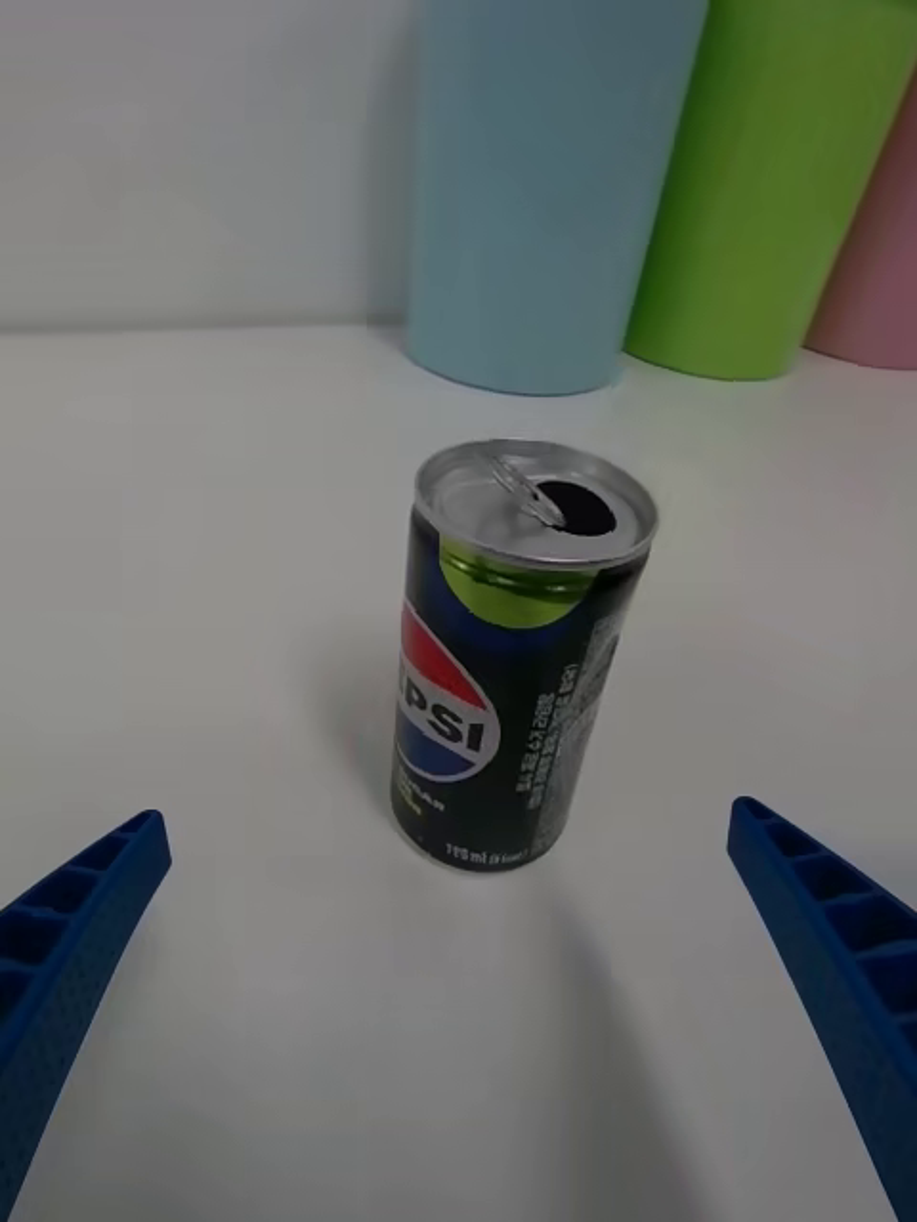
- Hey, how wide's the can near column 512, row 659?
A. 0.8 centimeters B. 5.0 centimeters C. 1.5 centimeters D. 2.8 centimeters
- B.
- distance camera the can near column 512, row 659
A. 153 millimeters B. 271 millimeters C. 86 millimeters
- A.
